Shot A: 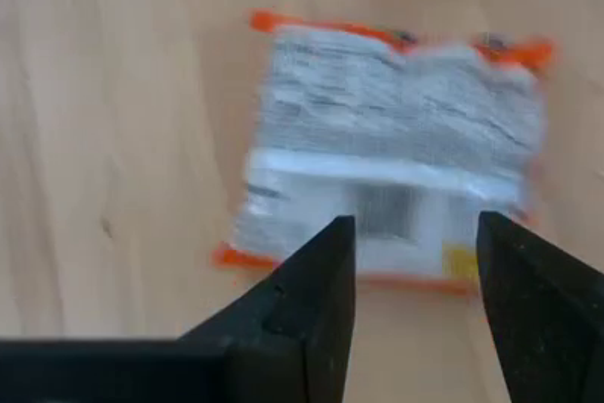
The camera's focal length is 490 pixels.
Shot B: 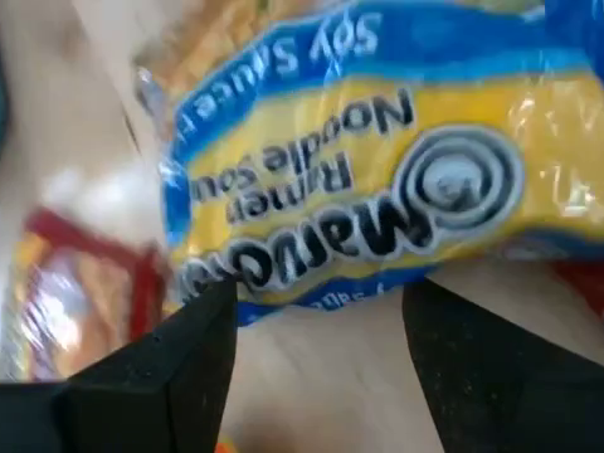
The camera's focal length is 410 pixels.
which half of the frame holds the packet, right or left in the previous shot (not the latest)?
Right

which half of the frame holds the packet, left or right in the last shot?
Right

